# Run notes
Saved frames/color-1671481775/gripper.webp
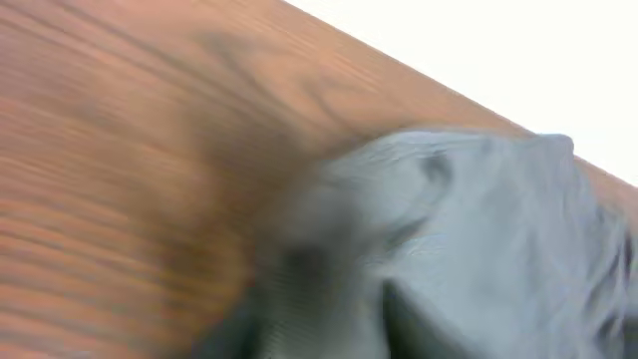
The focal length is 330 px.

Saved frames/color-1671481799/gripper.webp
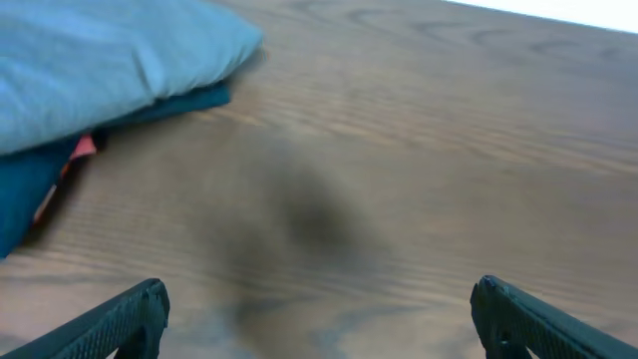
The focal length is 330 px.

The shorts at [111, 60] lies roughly 26 cm from the fingertips.
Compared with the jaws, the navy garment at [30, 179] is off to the left.
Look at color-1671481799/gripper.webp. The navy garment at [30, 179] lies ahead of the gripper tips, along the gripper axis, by 15 cm.
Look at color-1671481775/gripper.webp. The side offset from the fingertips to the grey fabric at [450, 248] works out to 11 cm to the right.
